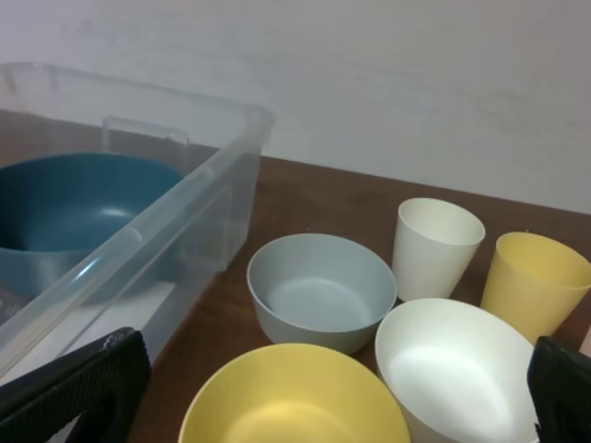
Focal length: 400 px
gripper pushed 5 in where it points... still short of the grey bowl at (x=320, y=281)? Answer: yes
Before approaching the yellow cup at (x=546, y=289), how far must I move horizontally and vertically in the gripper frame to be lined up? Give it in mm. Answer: right: 156 mm and down: 97 mm
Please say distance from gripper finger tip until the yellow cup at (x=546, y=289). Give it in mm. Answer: roughly 252 mm
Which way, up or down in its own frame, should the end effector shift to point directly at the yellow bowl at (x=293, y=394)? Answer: down
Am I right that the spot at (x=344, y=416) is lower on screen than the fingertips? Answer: yes
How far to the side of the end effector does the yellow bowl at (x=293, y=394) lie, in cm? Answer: left: 2.6 cm
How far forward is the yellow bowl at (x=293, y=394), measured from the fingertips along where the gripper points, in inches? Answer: roughly 4.7 in
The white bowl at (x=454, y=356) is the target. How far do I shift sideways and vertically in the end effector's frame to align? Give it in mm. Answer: right: 97 mm and down: 160 mm
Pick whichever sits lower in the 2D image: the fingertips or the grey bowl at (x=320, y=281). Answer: the fingertips
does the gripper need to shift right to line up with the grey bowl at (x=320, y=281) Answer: no
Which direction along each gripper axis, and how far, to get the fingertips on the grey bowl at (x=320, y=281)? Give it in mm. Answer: left: 13 mm, down: 140 mm and forward: 250 mm
